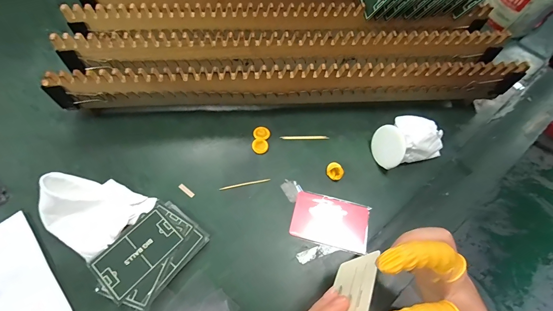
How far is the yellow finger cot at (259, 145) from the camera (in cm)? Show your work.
Edge pixels: (251, 146), (268, 146)
Physical size ≈ 2.3 cm
Size in pixels = 268 - 251 = 17 px
Focal length ≈ 280 px
Depth = focal length · physical size / size in pixels = 280 · 2.3 / 17 = 37.9 cm
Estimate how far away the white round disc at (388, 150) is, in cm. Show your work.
Edge pixels: (388, 124), (388, 169)
Physical size ≈ 5.6 cm
Size in pixels = 169 - 124 = 45 px
Depth = focal length · physical size / size in pixels = 280 · 5.6 / 45 = 34.8 cm
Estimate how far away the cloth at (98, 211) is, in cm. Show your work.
Edge pixels: (38, 201), (157, 200)
Physical size ≈ 12.6 cm
Size in pixels = √((157 - 38)² + (201 - 200)²) = 119 px
Depth = focal length · physical size / size in pixels = 280 · 12.6 / 119 = 29.6 cm
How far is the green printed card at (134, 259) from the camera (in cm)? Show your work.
Edge pixels: (102, 286), (175, 215)
Physical size ≈ 10.7 cm
Size in pixels = √((175 - 102)² + (286 - 215)²) = 102 px
Depth = focal length · physical size / size in pixels = 280 · 10.7 / 102 = 29.4 cm
